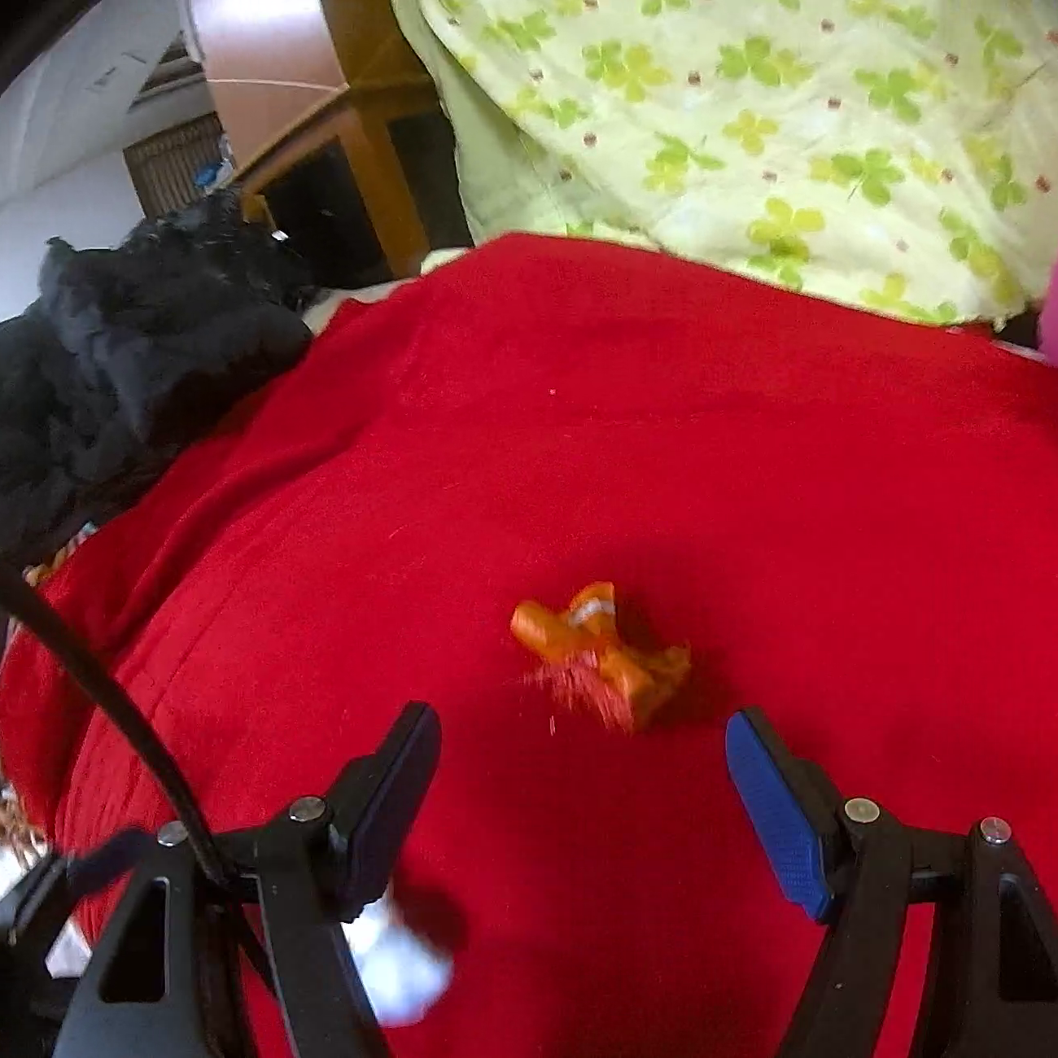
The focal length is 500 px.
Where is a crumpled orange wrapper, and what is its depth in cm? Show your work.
Position in the image: (604, 652)
Endpoints: (546, 607), (662, 707)
Apparent size = √((662 − 546)² + (707 − 607)²) = 153 px
Real size ≈ 6.1 cm
Depth = focal length × real size / apparent size = 500 × 6.1 / 153 = 19.9 cm
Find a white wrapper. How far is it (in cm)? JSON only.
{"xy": [400, 969], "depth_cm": 11.3}
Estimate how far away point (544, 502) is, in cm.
28.4
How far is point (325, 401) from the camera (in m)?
0.430
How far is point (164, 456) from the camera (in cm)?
40.5
